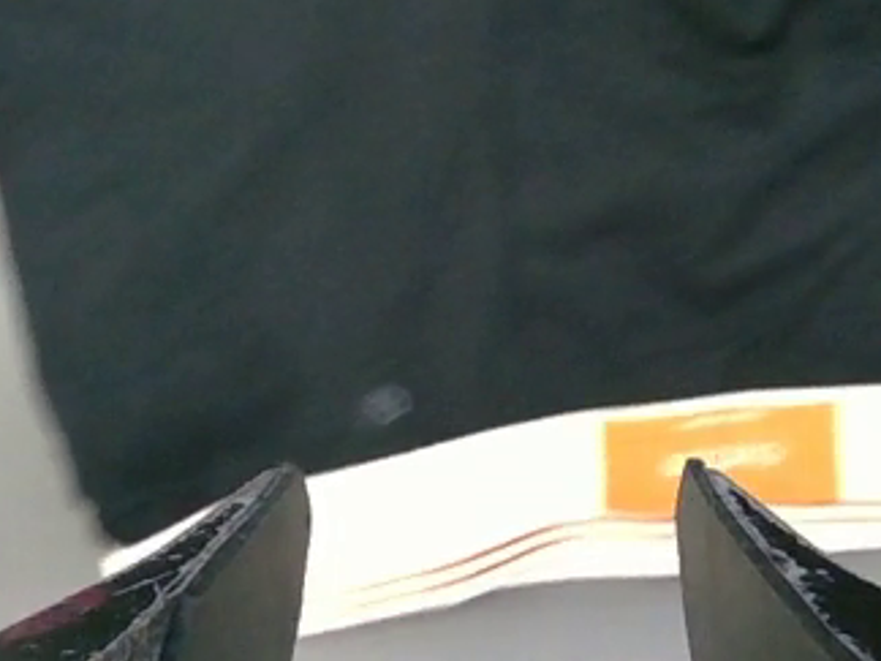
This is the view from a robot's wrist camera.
What's the left-right separation from the fingertips to the waistband near x=466, y=523? [centimetres] Reply in plain English. -> Close to 0.8cm to the left.
For this image, determine the depth of the waistband near x=466, y=523. [centimetres] Reply in plain English. -> 22.9cm or so.
